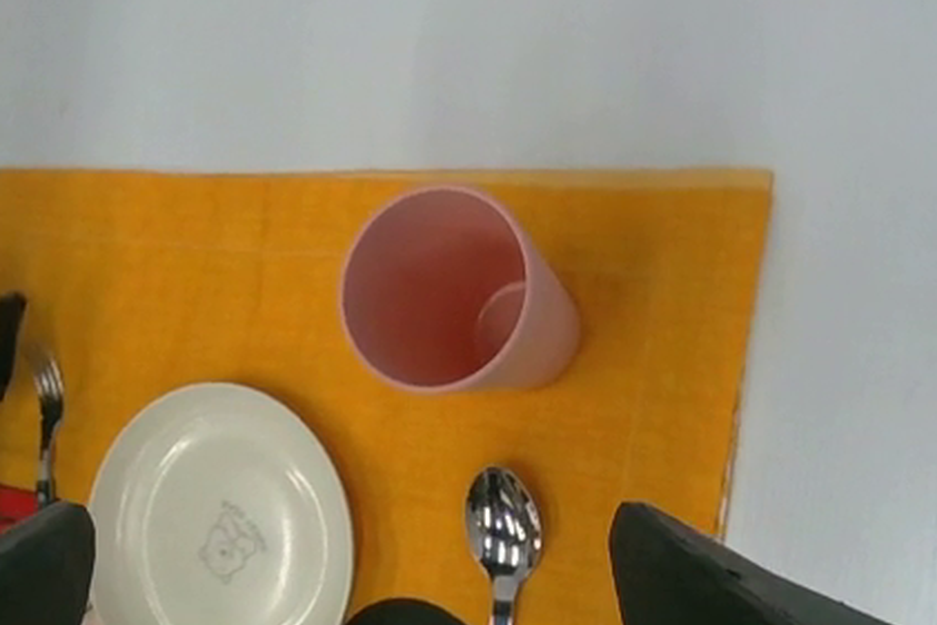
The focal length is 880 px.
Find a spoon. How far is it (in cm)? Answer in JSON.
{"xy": [501, 519], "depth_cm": 44.8}
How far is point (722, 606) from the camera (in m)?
0.105
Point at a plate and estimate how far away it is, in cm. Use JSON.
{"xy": [221, 512], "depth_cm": 55.1}
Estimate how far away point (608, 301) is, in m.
0.450
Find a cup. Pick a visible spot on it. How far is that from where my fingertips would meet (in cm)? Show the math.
Where the fingertips would meet: pixel (349, 517), depth ≈ 14.9 cm
Cup: pixel (452, 303), depth ≈ 44.0 cm
Forward = object depth - fingertip depth = 44.0 - 14.9 = 29.1 cm
Right of the fingertips ≈ 4.5 cm
Down from the fingertips ≈ -6.8 cm
Distance = sqrt(forward^2 + right^2 + down^2) = sqrt(29.1^2 + 4.5^2 + (-6.8)^2) = 30.2 cm
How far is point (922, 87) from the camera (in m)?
0.395
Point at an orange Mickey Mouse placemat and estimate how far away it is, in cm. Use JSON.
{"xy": [165, 281], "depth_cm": 58.9}
